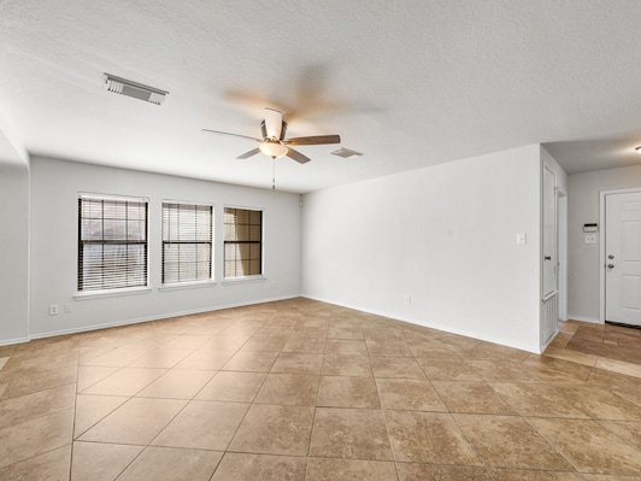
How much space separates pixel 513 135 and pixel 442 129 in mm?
885

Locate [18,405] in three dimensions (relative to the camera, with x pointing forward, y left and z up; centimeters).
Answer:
(231, 248, -135)

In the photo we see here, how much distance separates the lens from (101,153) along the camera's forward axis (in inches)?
150

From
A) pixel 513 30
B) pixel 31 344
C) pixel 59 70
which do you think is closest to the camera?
pixel 513 30

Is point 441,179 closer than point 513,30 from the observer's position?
No

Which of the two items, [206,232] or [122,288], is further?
[206,232]

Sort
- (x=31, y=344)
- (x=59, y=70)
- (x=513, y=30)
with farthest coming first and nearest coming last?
(x=31, y=344)
(x=59, y=70)
(x=513, y=30)

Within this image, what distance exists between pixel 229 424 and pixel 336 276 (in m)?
4.21

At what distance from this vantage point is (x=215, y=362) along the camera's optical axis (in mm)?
3153

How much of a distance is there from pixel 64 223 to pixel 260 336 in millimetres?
3322

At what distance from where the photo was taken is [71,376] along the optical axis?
2810 mm

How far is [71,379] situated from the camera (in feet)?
9.06

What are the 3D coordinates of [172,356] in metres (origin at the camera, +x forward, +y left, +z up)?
(3.32, 1.74, -1.36)

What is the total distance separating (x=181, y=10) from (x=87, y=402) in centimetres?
298

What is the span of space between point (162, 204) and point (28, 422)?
3552 mm

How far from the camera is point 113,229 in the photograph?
181 inches

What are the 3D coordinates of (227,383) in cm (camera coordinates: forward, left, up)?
(267, 89, -135)

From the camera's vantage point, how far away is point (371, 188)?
5.41 metres

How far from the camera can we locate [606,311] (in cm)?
463

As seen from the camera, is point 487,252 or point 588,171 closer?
point 487,252

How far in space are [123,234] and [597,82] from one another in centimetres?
600

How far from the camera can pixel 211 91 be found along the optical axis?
2248 mm

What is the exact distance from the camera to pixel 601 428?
2.05m
